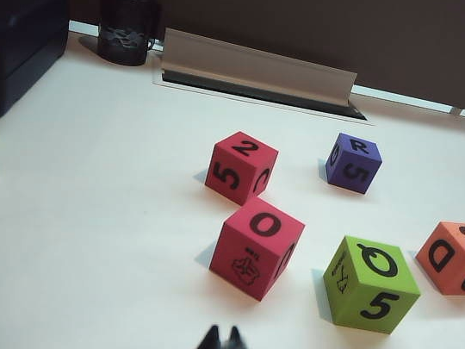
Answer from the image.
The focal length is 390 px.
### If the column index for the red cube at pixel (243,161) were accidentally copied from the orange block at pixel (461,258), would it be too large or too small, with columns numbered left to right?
Too large

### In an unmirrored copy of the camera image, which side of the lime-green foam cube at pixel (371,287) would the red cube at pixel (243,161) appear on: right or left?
Left

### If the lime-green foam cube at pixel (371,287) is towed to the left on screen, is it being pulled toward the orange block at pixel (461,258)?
No

